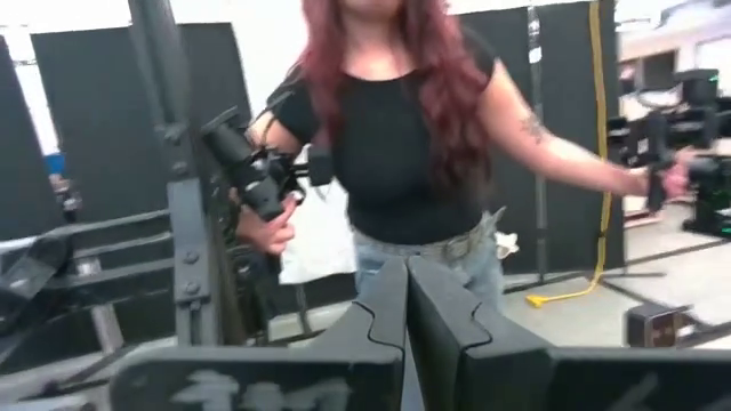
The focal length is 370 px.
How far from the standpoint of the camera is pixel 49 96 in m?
1.86

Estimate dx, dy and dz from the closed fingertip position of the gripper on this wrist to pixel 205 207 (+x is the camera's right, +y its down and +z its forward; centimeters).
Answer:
(-11.2, -1.9, 12.2)

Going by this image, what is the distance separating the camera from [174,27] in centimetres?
22.9

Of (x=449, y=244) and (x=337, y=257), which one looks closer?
(x=449, y=244)

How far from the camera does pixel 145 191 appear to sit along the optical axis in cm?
200.1

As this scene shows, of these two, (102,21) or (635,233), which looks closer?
(102,21)

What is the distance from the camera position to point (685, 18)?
10.076ft

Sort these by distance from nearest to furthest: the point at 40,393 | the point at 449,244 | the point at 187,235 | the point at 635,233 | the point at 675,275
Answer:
the point at 187,235, the point at 449,244, the point at 40,393, the point at 675,275, the point at 635,233

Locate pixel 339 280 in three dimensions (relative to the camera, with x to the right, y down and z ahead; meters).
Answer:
(-0.176, 0.462, 2.355)

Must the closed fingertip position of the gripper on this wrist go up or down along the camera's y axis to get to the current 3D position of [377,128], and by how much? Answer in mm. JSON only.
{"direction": "up", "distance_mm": 160}

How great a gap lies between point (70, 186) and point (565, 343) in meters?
2.60

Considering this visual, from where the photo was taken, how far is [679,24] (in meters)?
3.07

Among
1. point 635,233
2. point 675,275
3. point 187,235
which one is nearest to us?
point 187,235

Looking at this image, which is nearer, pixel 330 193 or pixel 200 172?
pixel 200 172

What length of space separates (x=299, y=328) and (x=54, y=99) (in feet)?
5.79

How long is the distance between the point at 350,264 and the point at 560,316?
1188 mm

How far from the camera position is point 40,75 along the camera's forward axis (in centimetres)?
183.9

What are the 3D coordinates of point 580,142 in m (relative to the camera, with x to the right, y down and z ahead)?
(1.354, -0.416, 2.333)

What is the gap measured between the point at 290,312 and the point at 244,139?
1948mm

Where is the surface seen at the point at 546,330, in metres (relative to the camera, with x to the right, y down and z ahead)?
(0.877, 0.602, 1.799)

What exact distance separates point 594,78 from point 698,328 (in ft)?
7.66

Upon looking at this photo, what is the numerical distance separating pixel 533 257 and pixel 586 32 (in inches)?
56.33

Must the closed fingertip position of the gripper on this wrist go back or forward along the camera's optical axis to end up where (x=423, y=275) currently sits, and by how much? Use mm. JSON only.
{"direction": "back", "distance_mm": 20}

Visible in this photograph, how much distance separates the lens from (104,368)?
6.447ft

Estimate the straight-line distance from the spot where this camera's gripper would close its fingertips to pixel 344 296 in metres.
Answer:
2.34

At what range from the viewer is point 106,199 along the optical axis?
1975mm

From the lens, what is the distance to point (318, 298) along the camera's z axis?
2348 millimetres
